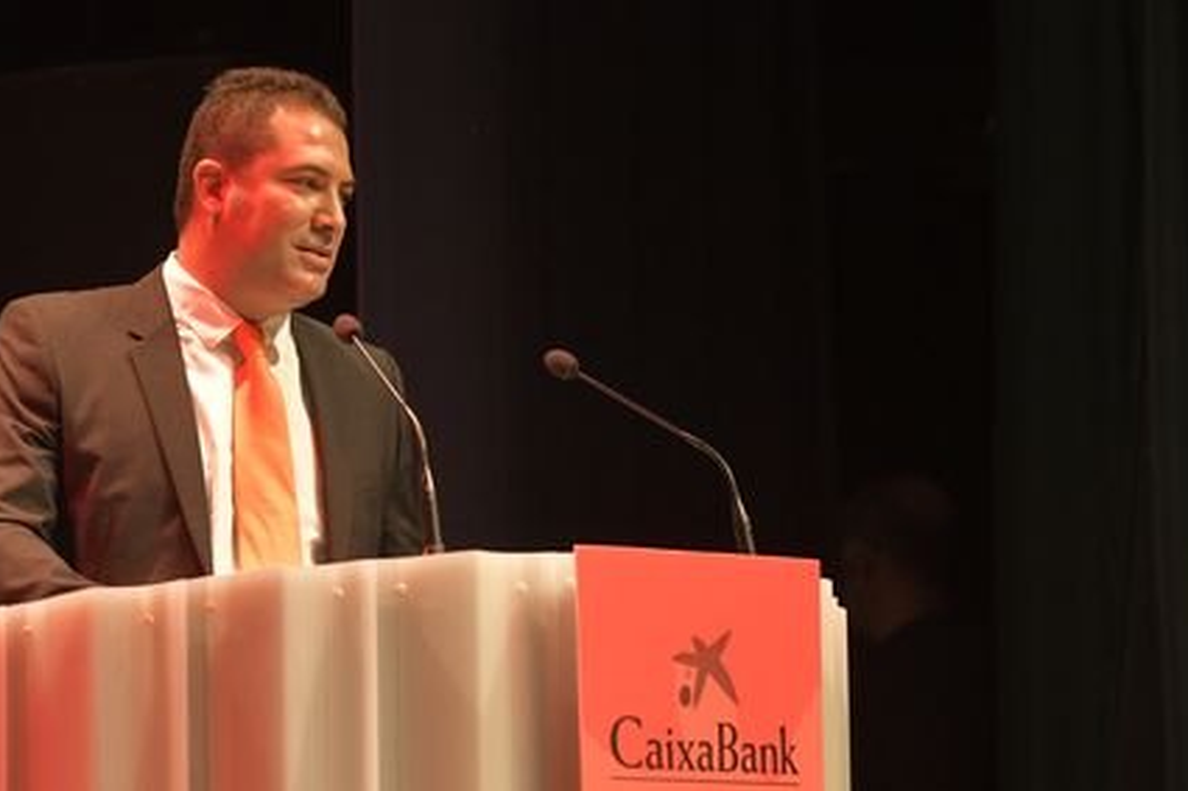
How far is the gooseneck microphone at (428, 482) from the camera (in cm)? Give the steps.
Opposite edges: (346, 314), (444, 552)
True span across the view ≈ 23.8 cm
Span in pixels = sqrt((444 - 346)^2 + (552 - 314)^2) = 257 px
Focal length ≈ 6650 px
Depth = focal length * true span / span in pixels = 6650 * 23.8 / 257 = 615.8 cm
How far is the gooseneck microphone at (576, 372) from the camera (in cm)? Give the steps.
Opposite edges: (545, 351), (756, 552)
True span across the view ≈ 26.1 cm
Span in pixels = sqrt((756 - 545)^2 + (552 - 351)^2) = 291 px
Depth = focal length * true span / span in pixels = 6650 * 26.1 / 291 = 596.4 cm
